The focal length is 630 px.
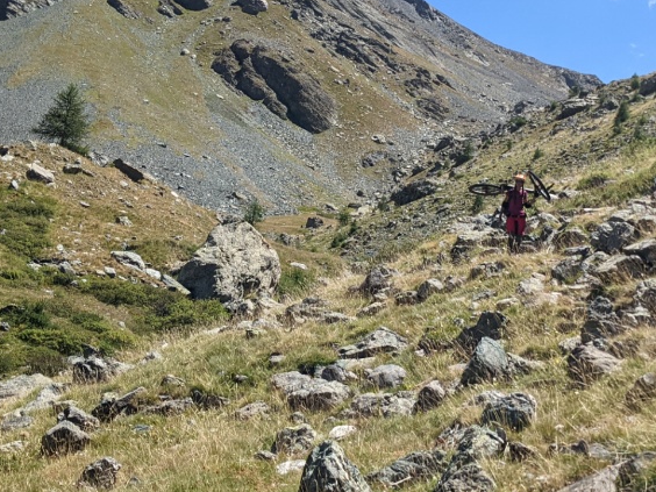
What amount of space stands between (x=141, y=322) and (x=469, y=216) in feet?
68.1

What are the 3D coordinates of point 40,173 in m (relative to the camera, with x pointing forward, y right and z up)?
(36.92, -15.99, 4.16)

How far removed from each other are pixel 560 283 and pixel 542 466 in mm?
7802

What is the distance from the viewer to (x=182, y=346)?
59.5 ft

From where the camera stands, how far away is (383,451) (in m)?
8.02

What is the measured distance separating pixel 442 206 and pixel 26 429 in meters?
36.8

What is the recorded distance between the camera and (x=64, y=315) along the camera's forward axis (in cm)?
2520

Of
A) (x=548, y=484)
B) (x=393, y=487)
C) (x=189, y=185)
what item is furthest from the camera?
(x=189, y=185)

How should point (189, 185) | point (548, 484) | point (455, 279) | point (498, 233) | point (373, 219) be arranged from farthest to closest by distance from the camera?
point (189, 185), point (373, 219), point (498, 233), point (455, 279), point (548, 484)

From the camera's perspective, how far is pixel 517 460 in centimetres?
651

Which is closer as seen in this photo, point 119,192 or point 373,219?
point 119,192

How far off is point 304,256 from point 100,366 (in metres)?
25.4

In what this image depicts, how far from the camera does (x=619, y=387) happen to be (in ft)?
23.7

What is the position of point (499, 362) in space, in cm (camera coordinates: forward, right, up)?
(949, 260, -174)

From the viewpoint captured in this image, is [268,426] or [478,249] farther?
[478,249]

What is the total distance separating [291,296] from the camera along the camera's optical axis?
90.3 feet

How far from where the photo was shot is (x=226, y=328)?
19.6 meters

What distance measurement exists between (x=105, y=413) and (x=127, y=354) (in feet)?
26.0

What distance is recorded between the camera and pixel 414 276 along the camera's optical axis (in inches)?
748

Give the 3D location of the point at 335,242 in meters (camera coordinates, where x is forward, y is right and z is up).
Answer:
(50.63, 0.75, 0.37)

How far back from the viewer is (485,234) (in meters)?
21.1

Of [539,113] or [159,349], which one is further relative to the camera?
[539,113]

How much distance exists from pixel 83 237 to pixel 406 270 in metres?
18.9
